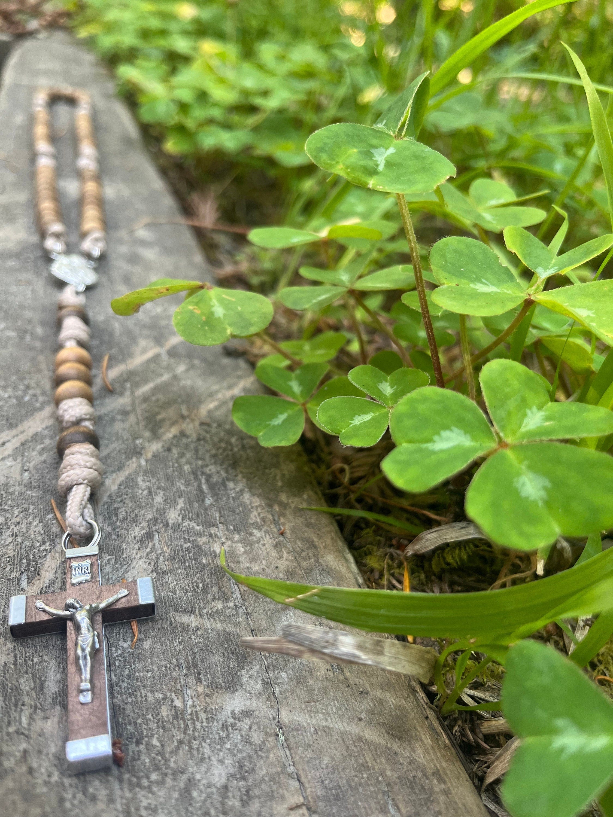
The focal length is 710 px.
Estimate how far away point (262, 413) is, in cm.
17.7
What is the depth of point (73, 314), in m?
0.20
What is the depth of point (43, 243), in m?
0.23
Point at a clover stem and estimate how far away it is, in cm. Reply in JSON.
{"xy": [420, 287], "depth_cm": 15.5}
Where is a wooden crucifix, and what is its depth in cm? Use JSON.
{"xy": [85, 645], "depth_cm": 13.5}
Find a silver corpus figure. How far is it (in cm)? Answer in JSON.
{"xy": [82, 635], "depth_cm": 13.6}
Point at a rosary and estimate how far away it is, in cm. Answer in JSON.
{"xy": [78, 456], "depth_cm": 16.4}
